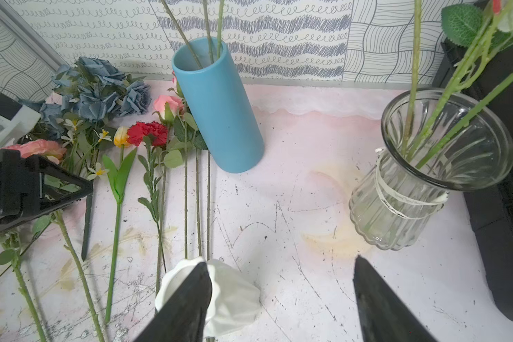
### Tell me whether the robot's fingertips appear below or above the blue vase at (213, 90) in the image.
The robot's fingertips appear below the blue vase at (213, 90) in the image.

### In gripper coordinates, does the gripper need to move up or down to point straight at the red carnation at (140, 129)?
In the gripper frame, the vertical direction toward the red carnation at (140, 129) is down.

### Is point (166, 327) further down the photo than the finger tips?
Yes.

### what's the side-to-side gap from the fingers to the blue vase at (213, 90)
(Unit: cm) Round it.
In the left-right direction, the blue vase at (213, 90) is displaced from the claw by 8 cm to the left.

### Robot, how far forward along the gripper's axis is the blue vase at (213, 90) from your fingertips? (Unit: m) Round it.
Projected onto the approach axis, the distance from the fingertips to the blue vase at (213, 90) comes to 0.22 m.

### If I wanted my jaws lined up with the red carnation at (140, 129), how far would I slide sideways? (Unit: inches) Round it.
The left-right offset of the red carnation at (140, 129) with respect to the end effector is 10 in to the left.

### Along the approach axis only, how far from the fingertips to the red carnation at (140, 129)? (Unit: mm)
The forward distance from the fingertips along the gripper's pointing direction to the red carnation at (140, 129) is 334 mm.

